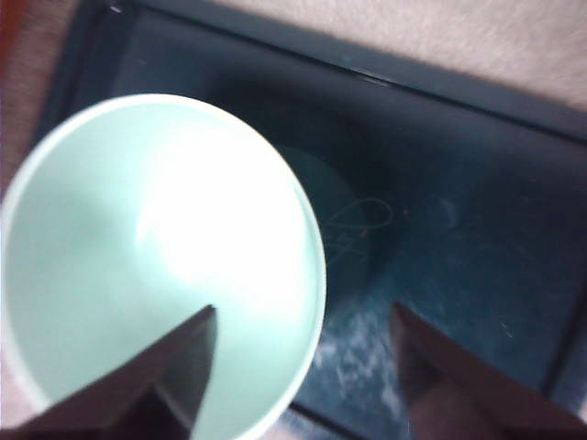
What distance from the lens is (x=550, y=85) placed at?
0.16 metres

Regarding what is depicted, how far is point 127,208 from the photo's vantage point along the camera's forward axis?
7.28 inches

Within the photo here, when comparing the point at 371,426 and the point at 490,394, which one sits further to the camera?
the point at 371,426

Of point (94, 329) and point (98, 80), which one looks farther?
point (98, 80)

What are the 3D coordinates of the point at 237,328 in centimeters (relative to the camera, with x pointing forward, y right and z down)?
(17.9, -2.8, 4.8)

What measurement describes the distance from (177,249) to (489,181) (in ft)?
0.45

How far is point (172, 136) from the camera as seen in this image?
164mm

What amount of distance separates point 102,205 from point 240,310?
75 millimetres

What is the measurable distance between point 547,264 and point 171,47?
0.19 meters

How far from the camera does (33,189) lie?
15.6 cm

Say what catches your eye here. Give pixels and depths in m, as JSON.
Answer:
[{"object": "bowl", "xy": [138, 248], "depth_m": 0.191}]

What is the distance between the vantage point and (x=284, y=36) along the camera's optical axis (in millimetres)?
181

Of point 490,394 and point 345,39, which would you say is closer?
point 490,394

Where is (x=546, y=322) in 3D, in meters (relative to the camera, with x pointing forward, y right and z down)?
(0.157, 0.093, 0.039)

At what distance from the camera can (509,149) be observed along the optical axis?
160 millimetres

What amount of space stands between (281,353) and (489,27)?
0.15 metres

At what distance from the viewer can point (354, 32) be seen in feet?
0.58

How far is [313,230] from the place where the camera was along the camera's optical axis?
0.468ft
